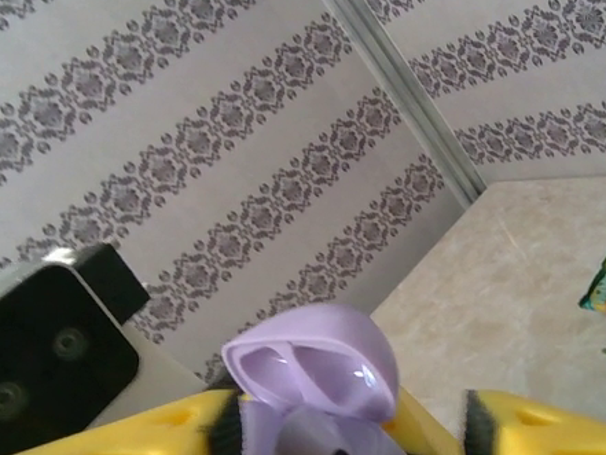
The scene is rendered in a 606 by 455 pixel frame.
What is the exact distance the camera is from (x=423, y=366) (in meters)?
0.606

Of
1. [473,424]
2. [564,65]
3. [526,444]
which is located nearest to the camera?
[526,444]

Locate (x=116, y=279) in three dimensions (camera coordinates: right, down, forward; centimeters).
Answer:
(-5.5, 1.5, 16.5)

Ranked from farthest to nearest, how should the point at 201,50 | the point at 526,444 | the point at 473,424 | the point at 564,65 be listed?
1. the point at 201,50
2. the point at 564,65
3. the point at 473,424
4. the point at 526,444

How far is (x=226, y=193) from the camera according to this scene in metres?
0.757

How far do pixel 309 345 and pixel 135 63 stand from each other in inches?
26.84

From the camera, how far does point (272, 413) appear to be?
109 millimetres

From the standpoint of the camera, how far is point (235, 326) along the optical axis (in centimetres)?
76.9

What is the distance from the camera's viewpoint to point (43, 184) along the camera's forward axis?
0.676 meters

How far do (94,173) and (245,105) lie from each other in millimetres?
217

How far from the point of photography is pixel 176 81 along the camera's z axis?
0.726 metres

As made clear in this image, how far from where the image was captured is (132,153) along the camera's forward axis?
0.711 meters

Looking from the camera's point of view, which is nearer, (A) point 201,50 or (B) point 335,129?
(A) point 201,50

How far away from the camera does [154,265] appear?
2.385 ft

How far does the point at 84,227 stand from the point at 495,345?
507mm

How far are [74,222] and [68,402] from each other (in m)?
0.593

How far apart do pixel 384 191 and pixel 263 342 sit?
753mm

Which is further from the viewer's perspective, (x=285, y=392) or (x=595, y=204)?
(x=595, y=204)

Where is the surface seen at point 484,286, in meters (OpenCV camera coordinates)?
(0.223, 0.072, 0.648)

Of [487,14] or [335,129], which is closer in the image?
[487,14]

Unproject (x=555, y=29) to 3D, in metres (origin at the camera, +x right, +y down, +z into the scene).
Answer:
(0.281, -0.221, 0.571)

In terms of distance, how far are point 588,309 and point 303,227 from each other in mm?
414

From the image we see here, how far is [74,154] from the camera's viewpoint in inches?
27.06
